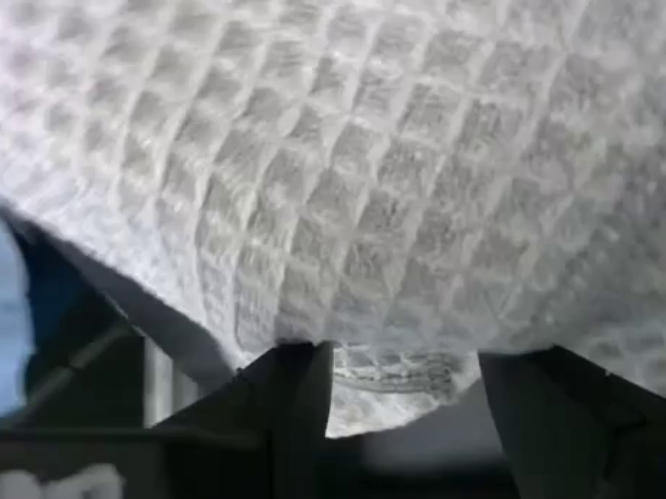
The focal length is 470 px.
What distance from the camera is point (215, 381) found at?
0.218 m

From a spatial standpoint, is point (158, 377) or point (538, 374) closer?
point (538, 374)

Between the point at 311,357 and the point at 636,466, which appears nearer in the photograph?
the point at 636,466

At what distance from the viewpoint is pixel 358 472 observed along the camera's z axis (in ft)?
0.684

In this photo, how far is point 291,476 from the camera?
6.8cm

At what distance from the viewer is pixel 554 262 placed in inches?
3.10

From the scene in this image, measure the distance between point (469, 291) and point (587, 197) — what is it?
2.5cm

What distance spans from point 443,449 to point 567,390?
0.122m

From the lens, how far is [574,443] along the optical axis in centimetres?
6.5

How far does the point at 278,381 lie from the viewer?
0.231 ft

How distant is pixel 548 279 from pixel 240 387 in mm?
55

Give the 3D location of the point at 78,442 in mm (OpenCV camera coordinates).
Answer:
(-19, 14, 35)

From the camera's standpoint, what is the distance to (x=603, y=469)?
5.8 cm

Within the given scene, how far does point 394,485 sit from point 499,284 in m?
0.154

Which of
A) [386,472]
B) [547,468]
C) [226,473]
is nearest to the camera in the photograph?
[226,473]

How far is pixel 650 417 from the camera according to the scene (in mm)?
57

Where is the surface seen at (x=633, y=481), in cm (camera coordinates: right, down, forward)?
(3.6, 2.7, 5.3)

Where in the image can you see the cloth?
[393, 371]
